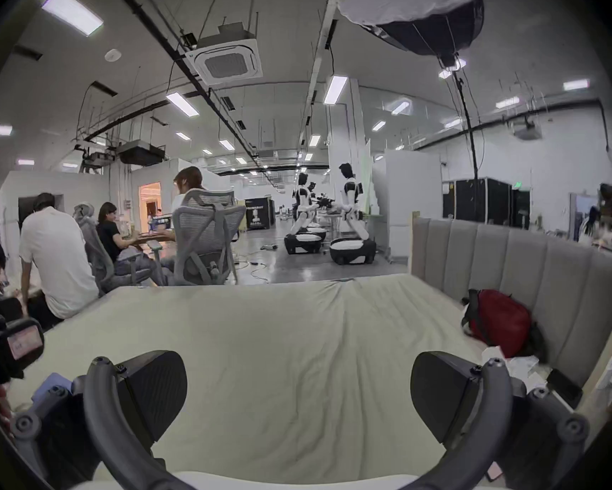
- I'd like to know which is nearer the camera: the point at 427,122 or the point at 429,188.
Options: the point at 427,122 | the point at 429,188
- the point at 429,188
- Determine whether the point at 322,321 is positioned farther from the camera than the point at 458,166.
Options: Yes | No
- No
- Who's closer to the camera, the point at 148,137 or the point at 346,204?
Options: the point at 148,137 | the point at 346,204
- the point at 346,204
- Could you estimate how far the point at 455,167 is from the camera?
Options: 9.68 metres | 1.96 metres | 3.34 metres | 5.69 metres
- 5.69 metres
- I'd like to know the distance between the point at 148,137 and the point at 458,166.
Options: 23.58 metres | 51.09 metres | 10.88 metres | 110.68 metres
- 10.88 metres
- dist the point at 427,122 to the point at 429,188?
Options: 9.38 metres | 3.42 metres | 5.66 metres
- 5.66 metres
